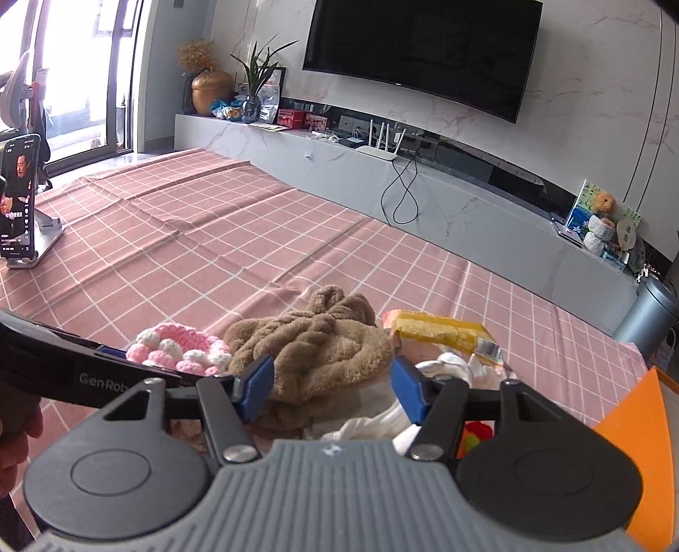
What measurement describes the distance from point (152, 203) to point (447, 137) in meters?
1.462

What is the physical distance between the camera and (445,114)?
4.527ft

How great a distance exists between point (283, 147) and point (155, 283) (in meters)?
1.554

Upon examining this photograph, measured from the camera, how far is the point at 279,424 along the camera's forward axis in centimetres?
18.3

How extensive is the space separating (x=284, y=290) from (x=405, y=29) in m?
1.581

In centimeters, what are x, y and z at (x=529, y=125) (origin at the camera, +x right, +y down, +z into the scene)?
(94.0, -78.3, 117.7)

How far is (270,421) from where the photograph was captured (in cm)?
18.3

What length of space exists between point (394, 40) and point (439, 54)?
9.84 inches

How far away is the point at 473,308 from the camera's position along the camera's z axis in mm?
372

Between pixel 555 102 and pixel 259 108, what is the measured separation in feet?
5.701

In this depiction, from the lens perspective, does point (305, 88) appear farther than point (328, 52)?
Yes

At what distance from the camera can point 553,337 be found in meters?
0.352

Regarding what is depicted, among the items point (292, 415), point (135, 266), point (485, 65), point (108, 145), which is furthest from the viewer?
point (108, 145)

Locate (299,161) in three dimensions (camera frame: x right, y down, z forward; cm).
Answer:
(-19.5, -68.4, 163.7)

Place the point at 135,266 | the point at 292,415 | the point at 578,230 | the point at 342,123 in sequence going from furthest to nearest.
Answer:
the point at 342,123 → the point at 578,230 → the point at 135,266 → the point at 292,415

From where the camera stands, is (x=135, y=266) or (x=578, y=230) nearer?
(x=135, y=266)

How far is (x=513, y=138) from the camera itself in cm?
125.5

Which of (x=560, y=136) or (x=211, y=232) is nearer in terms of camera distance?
(x=211, y=232)

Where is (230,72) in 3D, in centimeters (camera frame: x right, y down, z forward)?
(-76.1, -156.3, 183.7)

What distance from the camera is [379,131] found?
5.120 ft

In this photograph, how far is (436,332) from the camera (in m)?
0.243

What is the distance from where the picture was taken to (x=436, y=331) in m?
0.245

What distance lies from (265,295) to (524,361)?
295 mm
